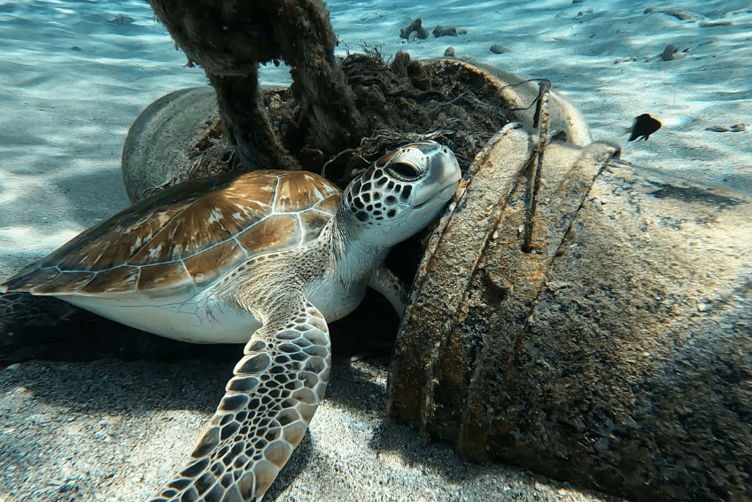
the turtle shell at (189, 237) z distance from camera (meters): 0.53
